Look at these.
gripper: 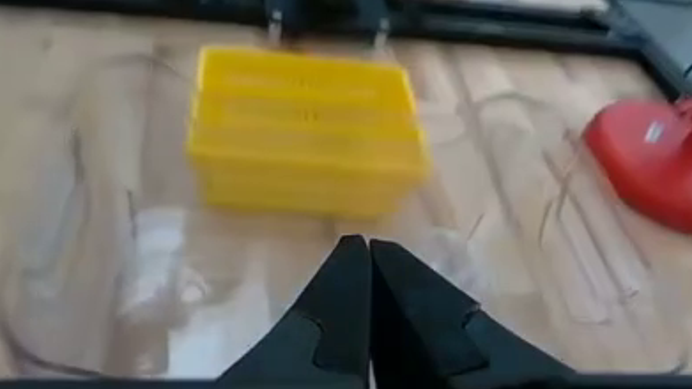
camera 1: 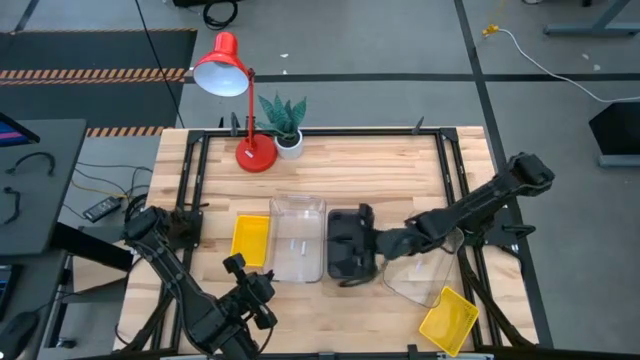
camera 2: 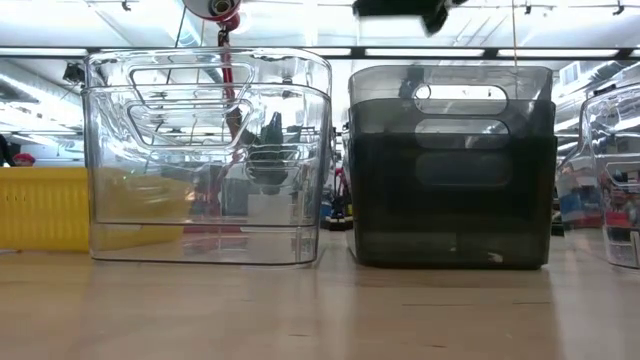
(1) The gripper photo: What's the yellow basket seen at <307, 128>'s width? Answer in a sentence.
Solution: From the image, the width of the yellow basket seen at <307, 128> is estimated at 15.0cm.
